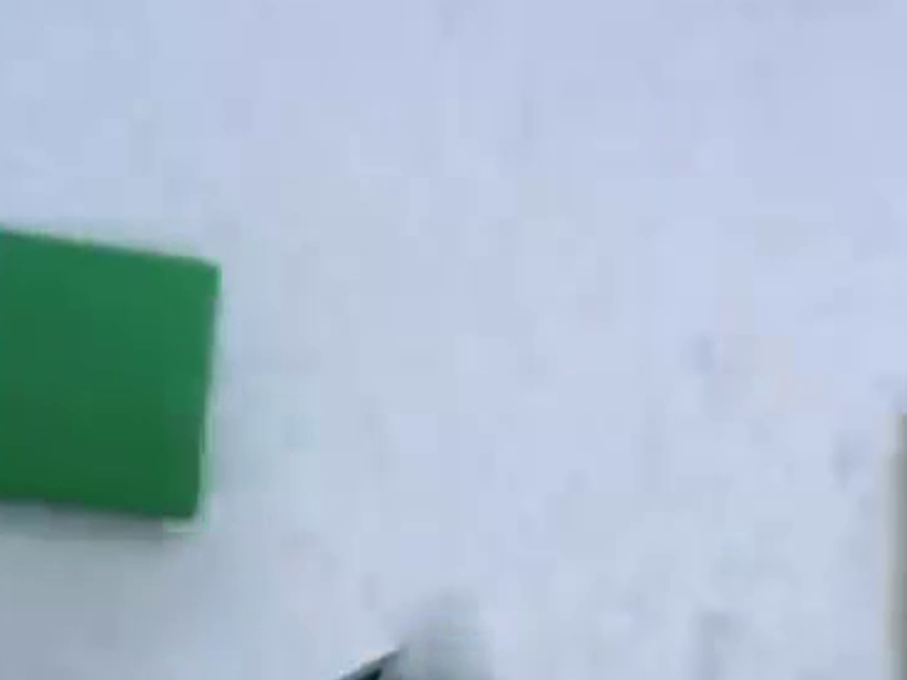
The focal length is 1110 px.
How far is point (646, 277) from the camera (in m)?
0.177
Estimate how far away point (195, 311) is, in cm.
15.2
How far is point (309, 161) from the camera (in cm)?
16.8
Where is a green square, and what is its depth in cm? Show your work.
Pixel: (72, 373)
Edges: (54, 505), (87, 239)
Size in the image = √((87 − 54)² + (505 − 239)²) = 268 px
Real size ≈ 3.6 cm
Distance from the camera = focal length × real size ÷ size in the image = 1110 × 3.6 ÷ 268 = 14.9 cm
